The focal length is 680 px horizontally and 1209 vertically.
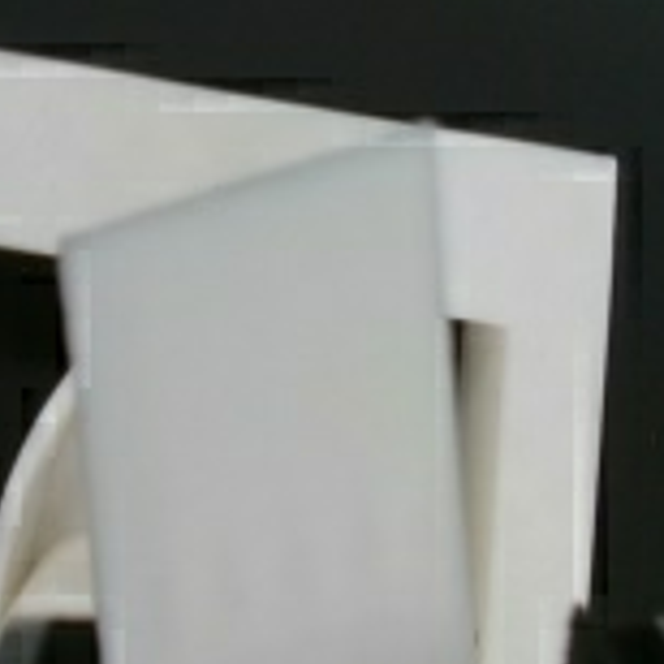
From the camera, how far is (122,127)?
127mm

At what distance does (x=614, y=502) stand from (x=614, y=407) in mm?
13

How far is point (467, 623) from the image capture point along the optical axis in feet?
0.216

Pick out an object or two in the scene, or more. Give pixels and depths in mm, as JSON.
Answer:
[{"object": "white rectangular plastic block", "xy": [269, 485], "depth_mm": 64}]

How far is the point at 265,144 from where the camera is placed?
129 millimetres

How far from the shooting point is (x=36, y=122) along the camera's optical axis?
0.125 m

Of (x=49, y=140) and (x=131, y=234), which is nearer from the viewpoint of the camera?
(x=131, y=234)

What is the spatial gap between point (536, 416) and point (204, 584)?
0.091 metres

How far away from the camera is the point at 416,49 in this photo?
6.33 inches

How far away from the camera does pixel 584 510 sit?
0.463 ft

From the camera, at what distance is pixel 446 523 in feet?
0.214

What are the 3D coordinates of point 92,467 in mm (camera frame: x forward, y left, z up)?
(63, 22, -7)

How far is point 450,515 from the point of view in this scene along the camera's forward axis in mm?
65

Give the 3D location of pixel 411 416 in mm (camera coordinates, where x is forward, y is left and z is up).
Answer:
(64, -7, -4)

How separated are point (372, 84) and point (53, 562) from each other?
0.092 meters

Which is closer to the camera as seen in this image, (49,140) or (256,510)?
(256,510)

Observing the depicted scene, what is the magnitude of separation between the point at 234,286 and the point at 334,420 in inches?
0.46

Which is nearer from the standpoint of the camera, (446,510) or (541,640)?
(446,510)
